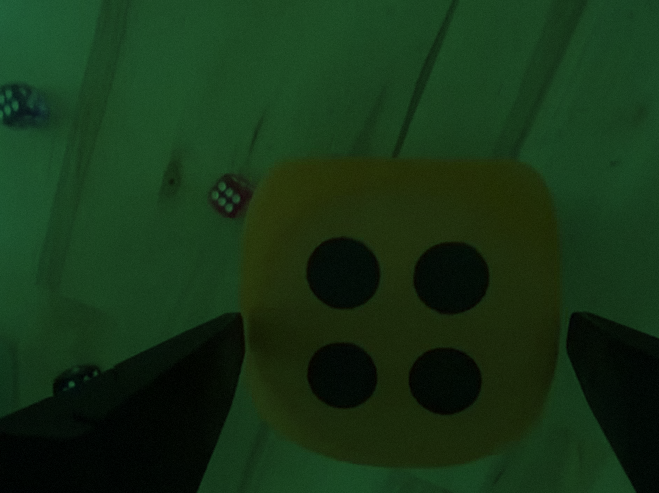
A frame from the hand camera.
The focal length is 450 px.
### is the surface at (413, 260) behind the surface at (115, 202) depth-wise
No

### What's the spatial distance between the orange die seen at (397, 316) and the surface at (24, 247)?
0.182 metres

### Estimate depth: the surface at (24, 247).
0.210 metres

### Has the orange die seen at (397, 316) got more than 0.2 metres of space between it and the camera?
No

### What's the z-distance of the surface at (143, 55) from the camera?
0.187 metres

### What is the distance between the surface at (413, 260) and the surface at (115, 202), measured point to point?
0.146 metres

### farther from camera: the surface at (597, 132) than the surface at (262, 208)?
Yes

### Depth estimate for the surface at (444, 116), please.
0.170 metres

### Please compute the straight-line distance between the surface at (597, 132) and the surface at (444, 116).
0.058 metres

